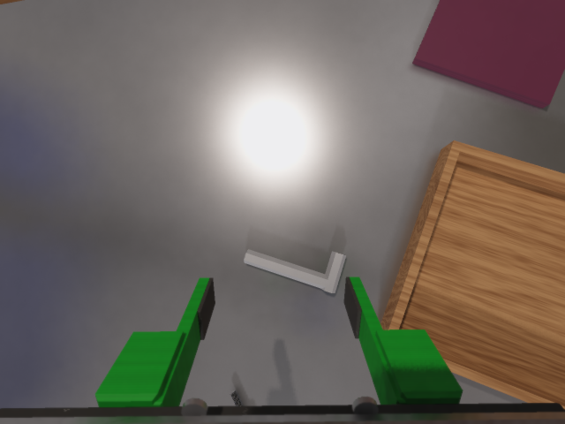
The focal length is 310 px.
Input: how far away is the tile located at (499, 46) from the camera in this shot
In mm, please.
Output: 202 millimetres
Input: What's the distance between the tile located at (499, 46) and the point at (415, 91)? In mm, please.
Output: 58 millimetres
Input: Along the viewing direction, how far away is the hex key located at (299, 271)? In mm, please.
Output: 203 millimetres
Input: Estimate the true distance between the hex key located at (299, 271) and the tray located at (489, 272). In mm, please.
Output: 121 millimetres
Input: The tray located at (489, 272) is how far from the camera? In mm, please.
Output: 195 millimetres
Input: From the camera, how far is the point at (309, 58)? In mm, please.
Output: 223 millimetres
